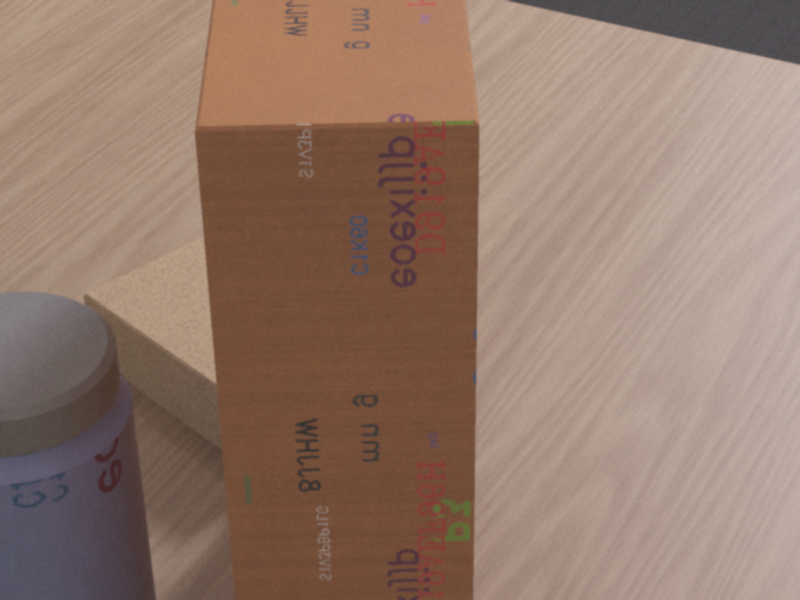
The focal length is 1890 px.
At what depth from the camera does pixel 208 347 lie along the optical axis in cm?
64.2

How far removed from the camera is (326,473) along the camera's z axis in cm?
41.5

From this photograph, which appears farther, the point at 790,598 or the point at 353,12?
the point at 790,598

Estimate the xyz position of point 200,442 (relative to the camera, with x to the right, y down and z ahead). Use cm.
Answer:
(-6.8, 4.9, 64.4)

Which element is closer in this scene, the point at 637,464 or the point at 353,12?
the point at 353,12

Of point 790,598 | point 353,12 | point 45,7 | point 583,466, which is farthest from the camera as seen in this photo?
point 45,7

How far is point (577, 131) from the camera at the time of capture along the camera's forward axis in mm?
814

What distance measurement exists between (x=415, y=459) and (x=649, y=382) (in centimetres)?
26.9

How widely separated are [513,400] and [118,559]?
199 millimetres

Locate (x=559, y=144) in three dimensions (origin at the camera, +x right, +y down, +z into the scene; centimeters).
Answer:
(6.8, -6.6, 80.6)

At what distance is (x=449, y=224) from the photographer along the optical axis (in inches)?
14.90

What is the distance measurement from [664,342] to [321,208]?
0.33 metres

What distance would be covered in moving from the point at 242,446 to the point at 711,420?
0.916 ft

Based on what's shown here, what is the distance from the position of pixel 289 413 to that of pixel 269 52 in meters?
0.08

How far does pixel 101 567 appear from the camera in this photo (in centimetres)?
49.7

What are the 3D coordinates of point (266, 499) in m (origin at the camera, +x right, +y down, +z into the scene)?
(-0.030, 0.044, 0.419)

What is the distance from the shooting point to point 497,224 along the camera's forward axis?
29.71 inches

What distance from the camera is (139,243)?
0.75m

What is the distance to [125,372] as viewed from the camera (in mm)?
670

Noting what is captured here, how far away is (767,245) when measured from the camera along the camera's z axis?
2.426ft

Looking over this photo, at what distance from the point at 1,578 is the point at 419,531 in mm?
126

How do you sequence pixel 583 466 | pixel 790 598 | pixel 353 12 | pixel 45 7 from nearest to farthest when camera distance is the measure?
1. pixel 353 12
2. pixel 790 598
3. pixel 583 466
4. pixel 45 7
